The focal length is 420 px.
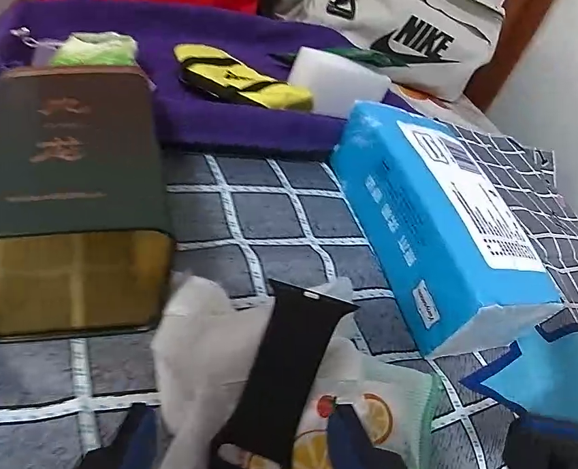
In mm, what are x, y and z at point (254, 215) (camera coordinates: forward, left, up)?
(233, 19, 10)

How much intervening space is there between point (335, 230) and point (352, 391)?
0.131 meters

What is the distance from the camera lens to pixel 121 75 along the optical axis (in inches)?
7.14

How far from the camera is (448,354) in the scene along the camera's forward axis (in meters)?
0.212

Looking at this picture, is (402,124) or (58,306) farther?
(402,124)

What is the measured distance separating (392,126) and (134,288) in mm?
181

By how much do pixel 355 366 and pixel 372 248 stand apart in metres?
0.120

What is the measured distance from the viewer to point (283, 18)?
1.497 ft

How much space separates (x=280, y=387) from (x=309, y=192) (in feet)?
0.517

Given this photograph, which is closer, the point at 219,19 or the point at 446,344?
the point at 446,344

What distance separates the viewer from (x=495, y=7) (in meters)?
0.495

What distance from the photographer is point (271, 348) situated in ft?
0.442

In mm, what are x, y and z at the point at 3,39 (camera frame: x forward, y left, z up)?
(229, 197, 154)

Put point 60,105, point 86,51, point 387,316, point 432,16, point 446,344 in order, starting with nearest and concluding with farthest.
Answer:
1. point 60,105
2. point 446,344
3. point 387,316
4. point 86,51
5. point 432,16

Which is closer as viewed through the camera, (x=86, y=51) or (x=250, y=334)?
(x=250, y=334)

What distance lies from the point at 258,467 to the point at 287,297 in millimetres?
58

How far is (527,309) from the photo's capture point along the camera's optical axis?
0.191m

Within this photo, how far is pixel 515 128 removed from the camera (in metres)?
0.690

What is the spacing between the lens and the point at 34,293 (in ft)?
0.403

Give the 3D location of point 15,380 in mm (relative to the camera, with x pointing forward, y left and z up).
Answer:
(125, 102, -51)

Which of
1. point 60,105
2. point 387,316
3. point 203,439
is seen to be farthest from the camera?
point 387,316

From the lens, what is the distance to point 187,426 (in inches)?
4.74

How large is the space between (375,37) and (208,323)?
428 mm
